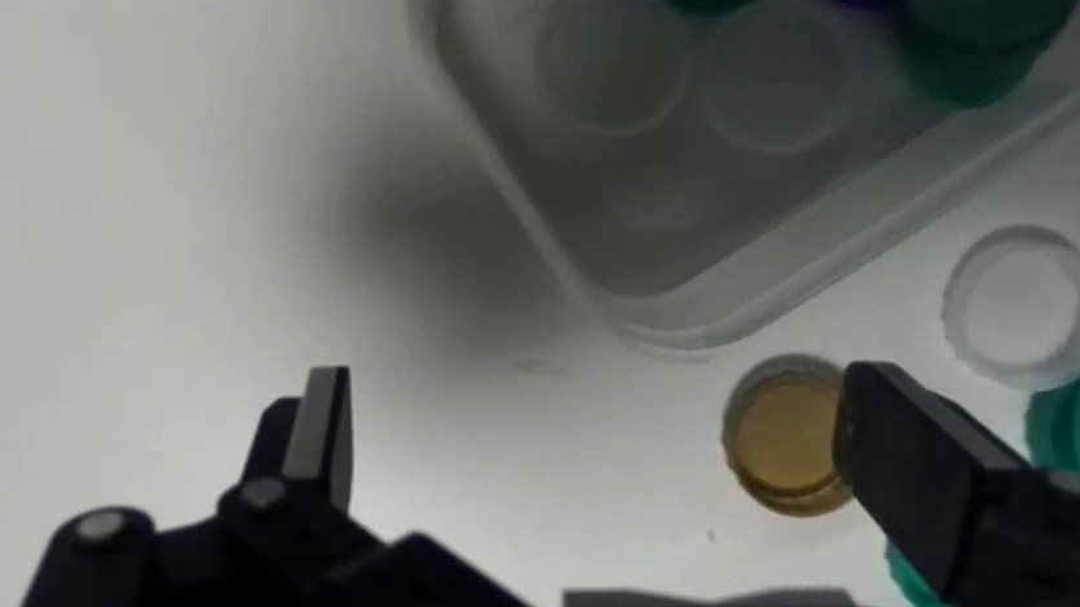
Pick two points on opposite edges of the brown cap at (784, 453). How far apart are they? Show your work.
Real size ≈ 4.5 cm
Opposite edges: (777, 356), (789, 514)
Apparent size = sqrt((789 - 777)^2 + (514 - 356)^2) = 158 px
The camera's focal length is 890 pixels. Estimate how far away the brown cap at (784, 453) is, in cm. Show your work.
Depth = focal length * real size / apparent size = 890 * 4.5 / 158 = 25.3 cm
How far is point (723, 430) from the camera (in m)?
0.251
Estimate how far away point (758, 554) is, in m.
0.255
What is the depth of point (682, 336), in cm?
24.9
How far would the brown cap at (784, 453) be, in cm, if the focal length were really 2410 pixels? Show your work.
Depth = focal length * real size / apparent size = 2410 * 4.5 / 158 = 68.6 cm
